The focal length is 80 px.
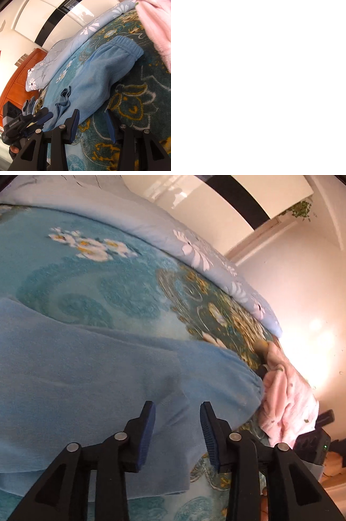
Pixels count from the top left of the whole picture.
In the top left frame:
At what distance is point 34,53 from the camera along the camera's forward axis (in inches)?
55.89

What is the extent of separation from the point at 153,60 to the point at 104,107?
0.116m

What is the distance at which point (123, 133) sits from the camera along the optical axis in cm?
6.4

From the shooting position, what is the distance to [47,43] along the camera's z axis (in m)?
1.734

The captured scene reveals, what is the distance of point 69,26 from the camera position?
1.433m

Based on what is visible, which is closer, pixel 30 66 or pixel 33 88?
pixel 33 88

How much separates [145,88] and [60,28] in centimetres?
201.2

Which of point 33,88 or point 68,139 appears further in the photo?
point 33,88

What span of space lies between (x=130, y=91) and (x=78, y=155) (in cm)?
15.7

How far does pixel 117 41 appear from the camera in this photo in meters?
0.112

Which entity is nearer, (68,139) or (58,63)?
(68,139)

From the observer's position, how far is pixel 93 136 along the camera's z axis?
0.119m

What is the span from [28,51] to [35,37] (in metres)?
0.449

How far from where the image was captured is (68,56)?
2.048 ft

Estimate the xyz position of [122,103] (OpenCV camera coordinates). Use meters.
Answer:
(0.055, 0.026, 0.108)

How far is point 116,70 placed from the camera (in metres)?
0.109

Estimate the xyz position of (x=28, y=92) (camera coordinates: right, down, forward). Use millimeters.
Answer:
(-878, 95, 1011)
